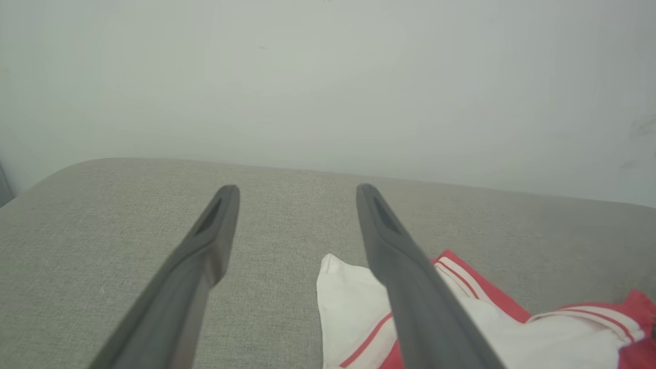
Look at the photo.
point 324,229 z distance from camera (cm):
34.4
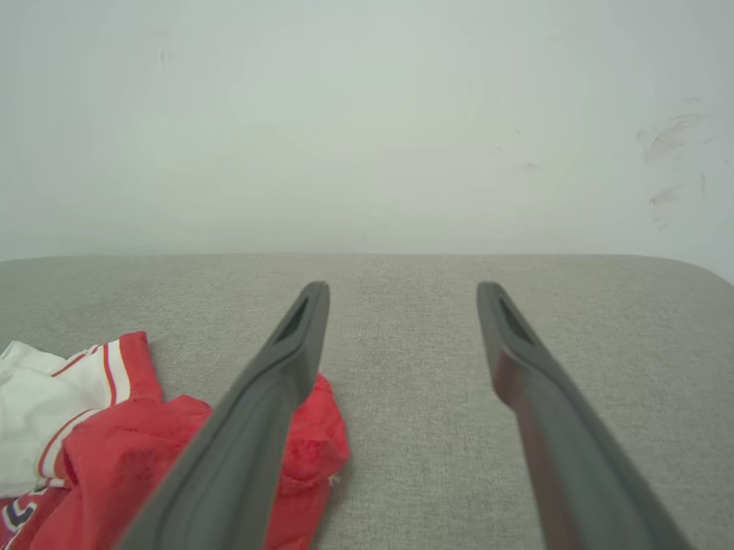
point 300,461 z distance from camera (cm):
19.6
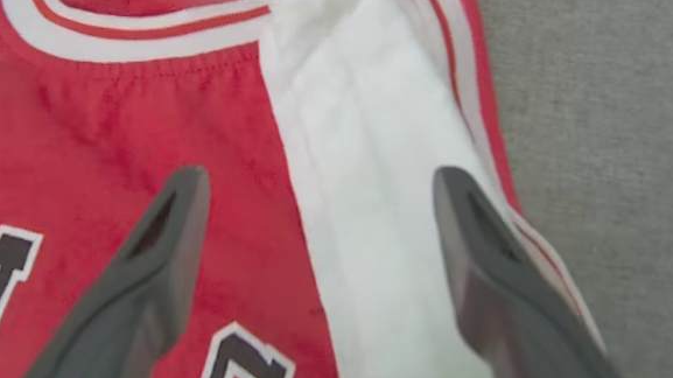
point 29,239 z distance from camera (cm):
14.2
